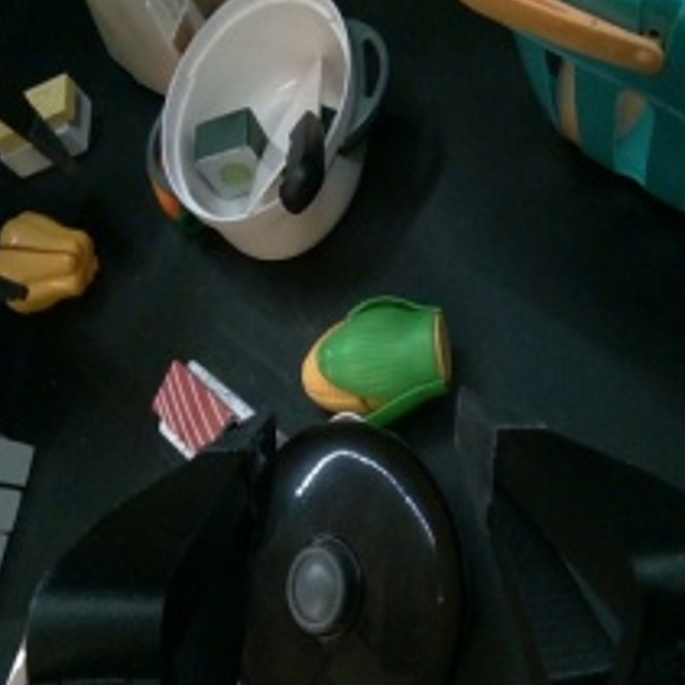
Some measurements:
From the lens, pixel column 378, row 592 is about 217 mm away.
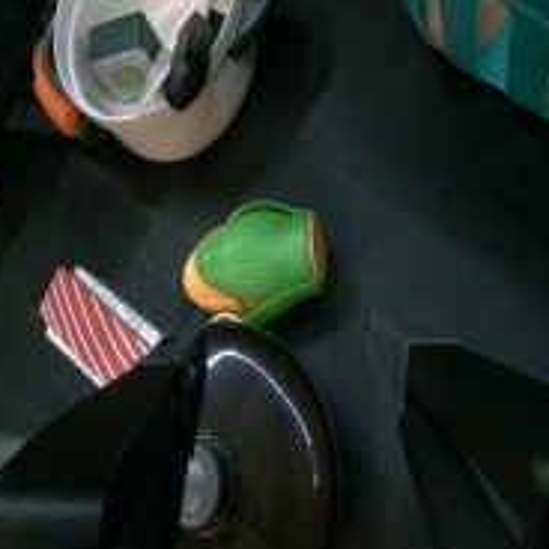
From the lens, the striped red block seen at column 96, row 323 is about 268 mm away.
